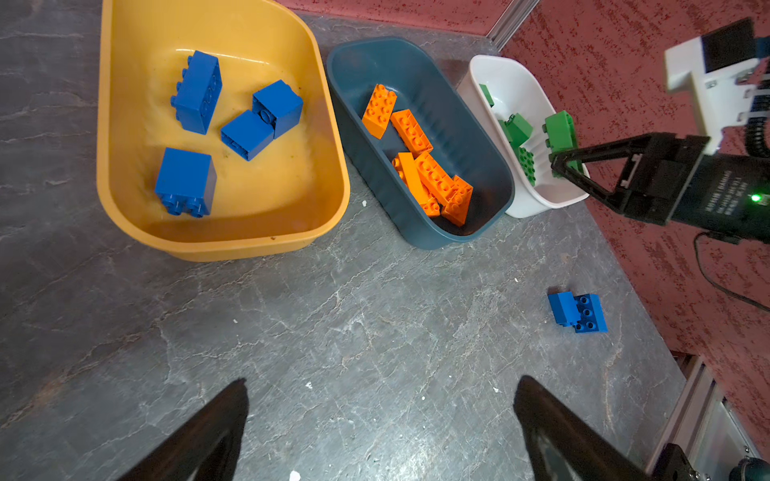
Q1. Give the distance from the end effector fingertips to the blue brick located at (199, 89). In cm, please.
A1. Distance is 28.4cm.

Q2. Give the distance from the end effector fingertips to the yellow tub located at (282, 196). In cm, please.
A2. Distance is 22.7cm.

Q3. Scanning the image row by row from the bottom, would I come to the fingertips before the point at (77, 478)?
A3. No.

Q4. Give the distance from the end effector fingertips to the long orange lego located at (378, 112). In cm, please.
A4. Distance is 32.0cm.

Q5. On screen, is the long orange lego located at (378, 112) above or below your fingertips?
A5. The long orange lego located at (378, 112) appears above the fingertips in the photo.

